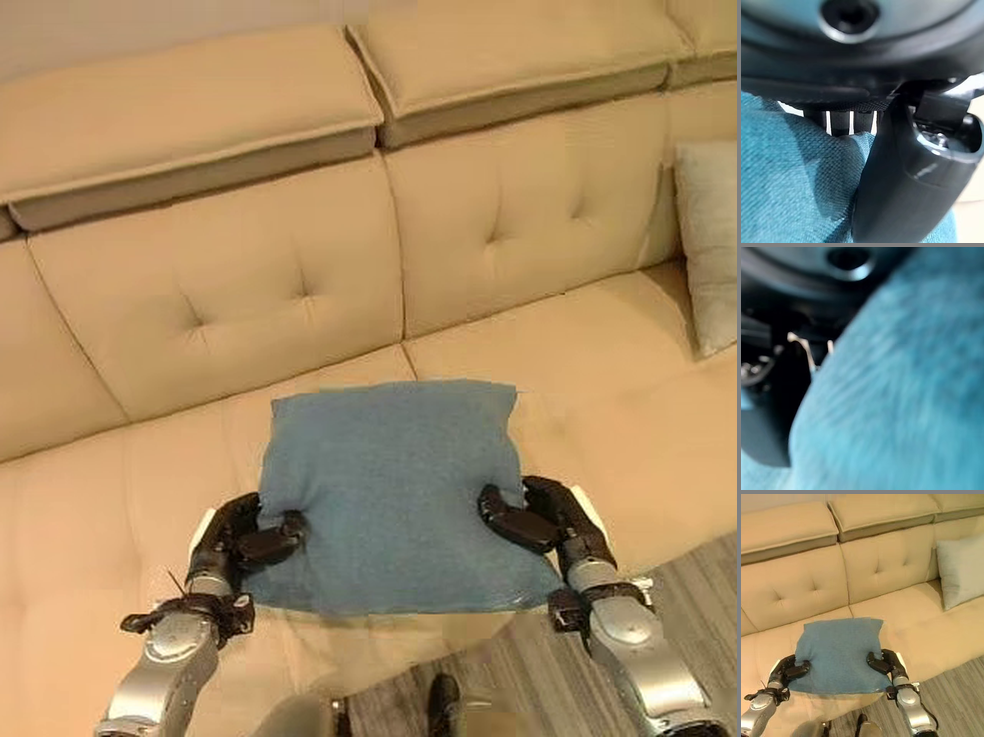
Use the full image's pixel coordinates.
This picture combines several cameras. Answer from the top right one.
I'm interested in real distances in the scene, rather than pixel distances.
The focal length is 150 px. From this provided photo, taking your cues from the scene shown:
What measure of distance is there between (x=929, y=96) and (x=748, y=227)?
3.44 inches

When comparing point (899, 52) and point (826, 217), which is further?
point (826, 217)

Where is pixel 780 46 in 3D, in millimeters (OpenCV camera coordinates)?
(-25, -23, 47)

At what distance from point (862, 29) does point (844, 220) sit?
82 mm

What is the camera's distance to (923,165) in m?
0.06

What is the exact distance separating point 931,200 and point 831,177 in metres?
0.04

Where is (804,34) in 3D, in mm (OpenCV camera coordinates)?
(-17, -26, 46)

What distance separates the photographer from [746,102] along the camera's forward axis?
0.224ft

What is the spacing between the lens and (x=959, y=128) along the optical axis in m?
0.06

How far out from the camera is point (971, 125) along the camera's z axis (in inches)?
2.49

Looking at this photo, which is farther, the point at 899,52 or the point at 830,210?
the point at 830,210

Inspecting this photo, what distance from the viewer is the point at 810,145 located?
0.07 m

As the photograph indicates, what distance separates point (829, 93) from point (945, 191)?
0.06m

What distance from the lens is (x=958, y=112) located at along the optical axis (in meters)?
0.06

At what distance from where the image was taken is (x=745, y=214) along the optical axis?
5.8 cm

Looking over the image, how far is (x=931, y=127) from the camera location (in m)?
0.06

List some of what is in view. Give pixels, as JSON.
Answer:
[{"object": "blue cushion", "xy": [763, 177]}]
